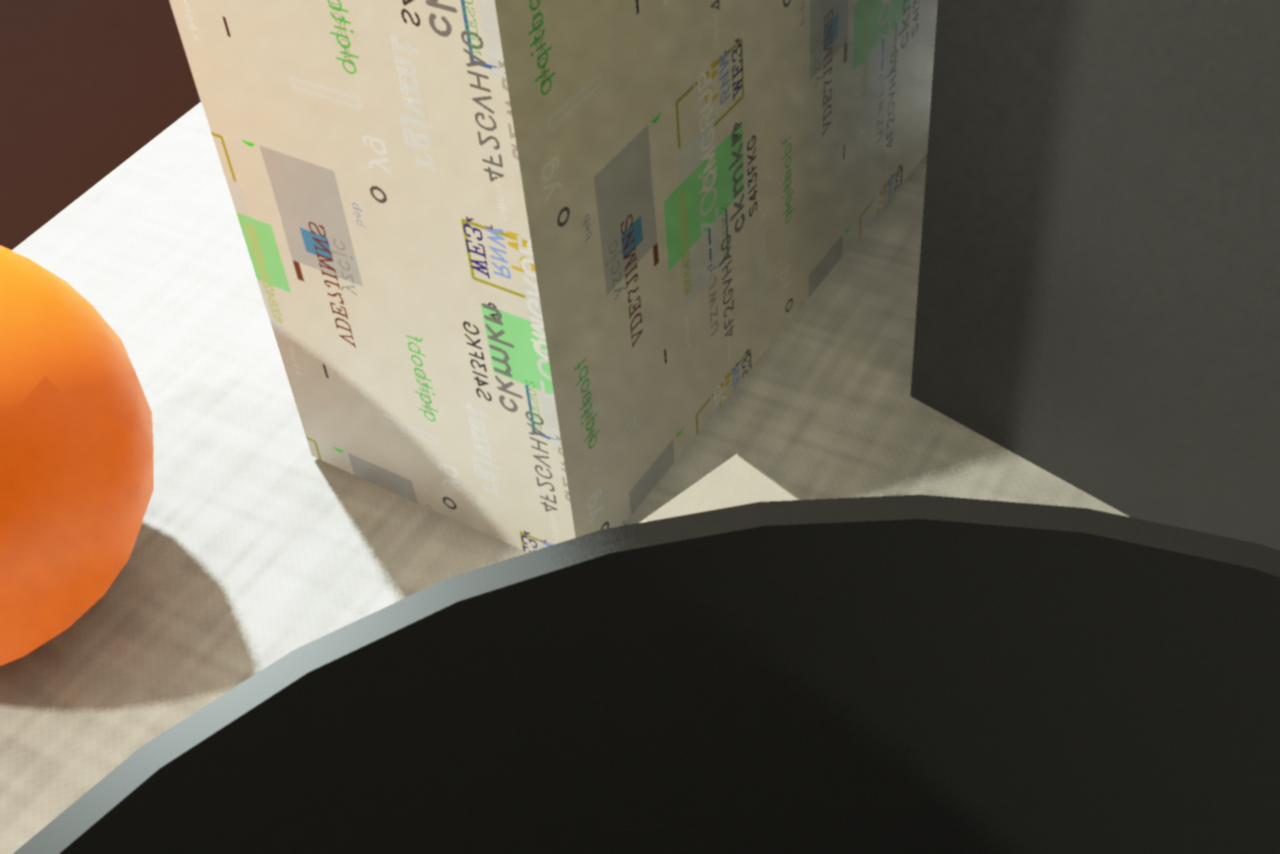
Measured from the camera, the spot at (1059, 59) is 0.223 metres away.
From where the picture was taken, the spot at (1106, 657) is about 0.149 metres away.
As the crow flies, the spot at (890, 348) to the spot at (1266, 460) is 0.081 metres.
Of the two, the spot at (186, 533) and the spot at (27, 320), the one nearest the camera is the spot at (27, 320).
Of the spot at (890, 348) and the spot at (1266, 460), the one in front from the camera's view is the spot at (1266, 460).
